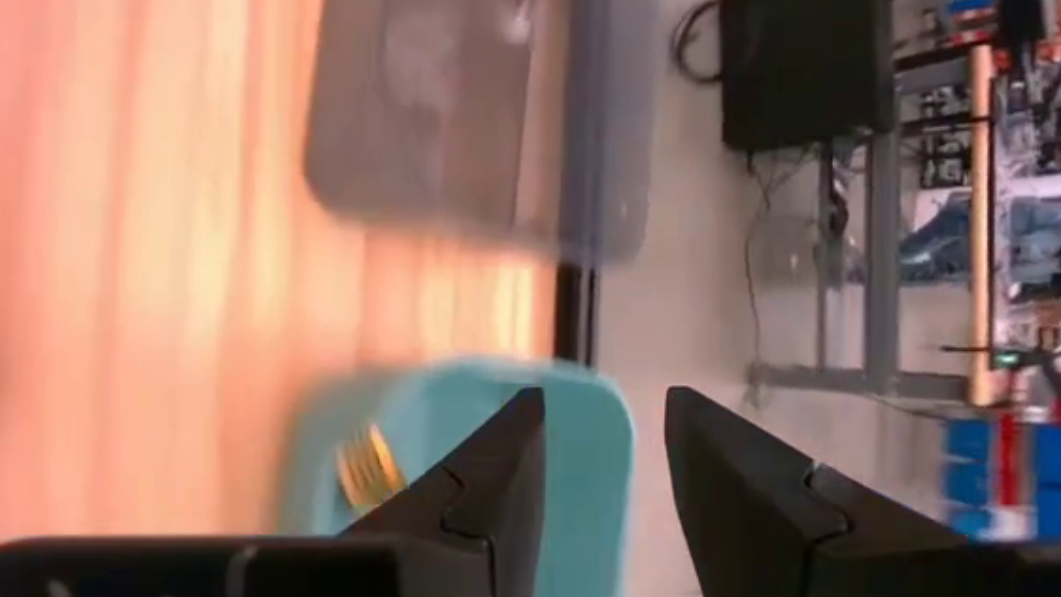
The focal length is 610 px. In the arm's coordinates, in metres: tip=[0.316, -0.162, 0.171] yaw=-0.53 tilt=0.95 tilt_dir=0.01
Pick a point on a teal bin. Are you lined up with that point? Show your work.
Teal bin: pixel (429, 405)
Spot straight below the gripper: (212, 374)
Gap right in the picture ≈ 0.098 m
Gap up in the picture ≈ -0.018 m
Picture right, in the arm's axes = (cos(yaw), sin(yaw)) = (cos(-0.53), sin(-0.53)) = (0.863, -0.506)
Picture up, in the arm's axes = (-sin(yaw), cos(yaw)) = (0.506, 0.863)
Move = gap right × picture right + gap up × picture up = 0.098 × (0.863, -0.506) + (-0.018) × (0.506, 0.863) = (0.075, -0.065) m
Goal = tip + move = (0.316, -0.162) + (0.075, -0.065) = (0.391, -0.227) m
Length of the move = √(0.075² + (-0.065)²) = 0.099 m
Lined up (within 0.02 m)? 0.099 ≥ 0.02, so no
